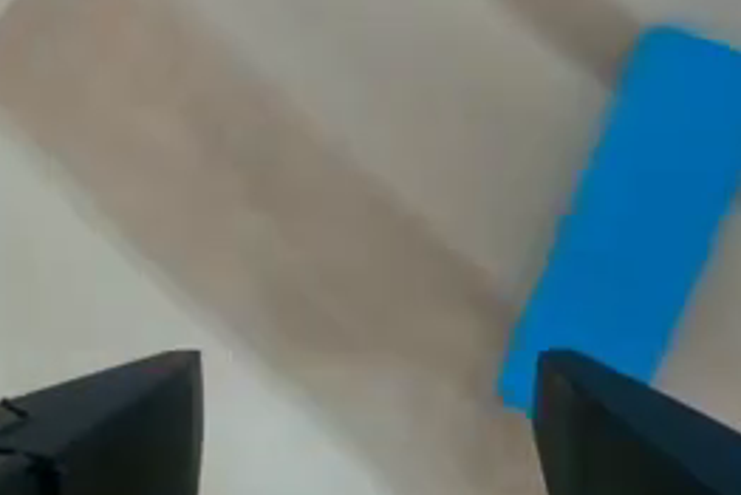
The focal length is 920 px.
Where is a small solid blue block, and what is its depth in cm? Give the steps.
Location: (694, 94)
Endpoints: (571, 204), (704, 260)
Apparent size = √((704 - 571)² + (260 - 204)²) = 144 px
Physical size ≈ 2.5 cm
Distance from the camera = focal length · physical size / apparent size = 920 · 2.5 / 144 = 16.0 cm
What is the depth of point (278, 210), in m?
0.198
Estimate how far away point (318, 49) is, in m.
0.194
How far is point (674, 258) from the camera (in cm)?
16.7
